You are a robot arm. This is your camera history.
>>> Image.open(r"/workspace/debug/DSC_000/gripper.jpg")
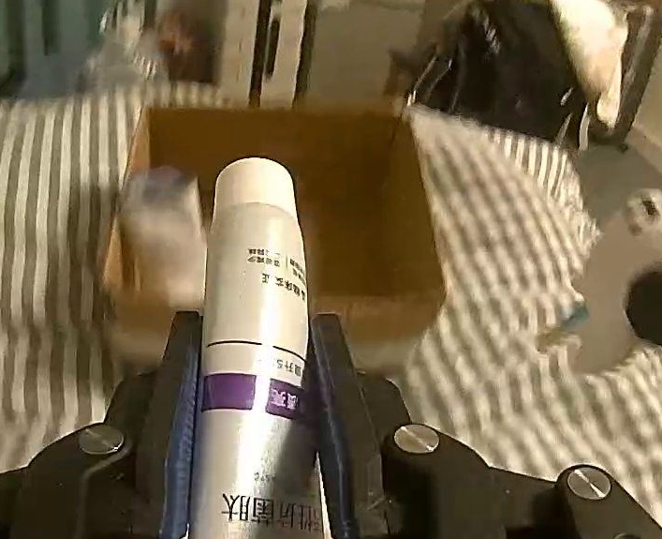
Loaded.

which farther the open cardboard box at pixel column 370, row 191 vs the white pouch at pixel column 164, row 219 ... The open cardboard box.
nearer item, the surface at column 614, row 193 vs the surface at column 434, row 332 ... The surface at column 434, row 332.
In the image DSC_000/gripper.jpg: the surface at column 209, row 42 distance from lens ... 1932 millimetres.
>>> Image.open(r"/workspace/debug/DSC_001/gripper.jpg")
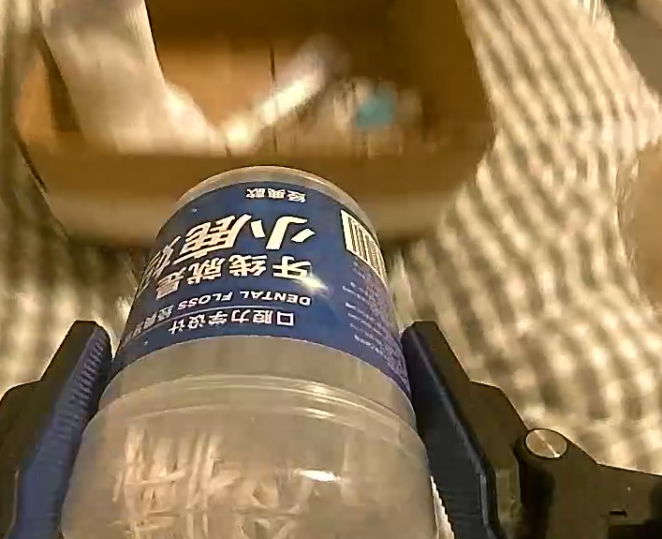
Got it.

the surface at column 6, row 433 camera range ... 72 millimetres.
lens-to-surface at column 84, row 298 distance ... 270 millimetres.
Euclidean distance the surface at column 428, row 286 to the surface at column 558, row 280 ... 72 millimetres.
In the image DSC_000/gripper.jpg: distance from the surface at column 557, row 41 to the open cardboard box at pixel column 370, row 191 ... 937 millimetres.
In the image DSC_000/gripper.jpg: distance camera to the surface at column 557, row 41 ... 1186 millimetres.
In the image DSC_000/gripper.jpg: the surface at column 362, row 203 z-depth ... 531 millimetres.
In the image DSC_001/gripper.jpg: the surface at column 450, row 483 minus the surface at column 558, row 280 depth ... -204 millimetres.
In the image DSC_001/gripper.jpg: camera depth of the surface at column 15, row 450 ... 69 millimetres.
